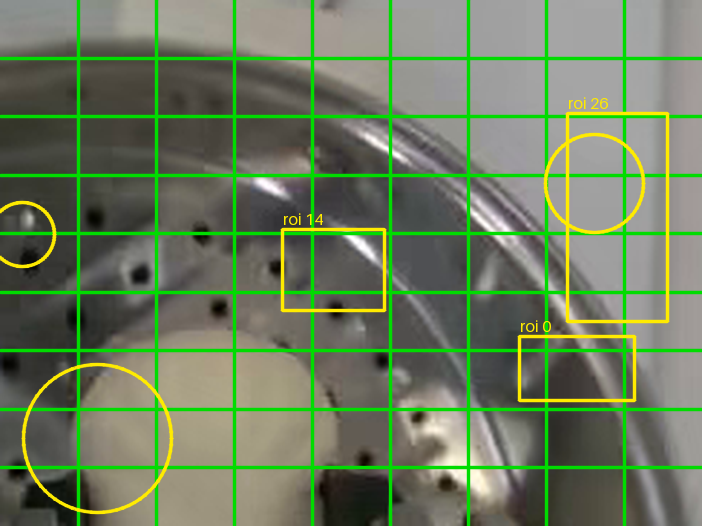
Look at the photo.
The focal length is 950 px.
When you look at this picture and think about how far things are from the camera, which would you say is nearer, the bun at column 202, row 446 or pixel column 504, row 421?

The bun at column 202, row 446

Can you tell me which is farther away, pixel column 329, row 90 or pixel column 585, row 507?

Pixel column 585, row 507

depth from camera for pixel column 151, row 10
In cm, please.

26.4 cm

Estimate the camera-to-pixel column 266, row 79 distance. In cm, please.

24.8 cm

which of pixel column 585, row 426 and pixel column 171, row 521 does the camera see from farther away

Pixel column 585, row 426

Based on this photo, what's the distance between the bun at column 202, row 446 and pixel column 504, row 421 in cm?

12.6 cm

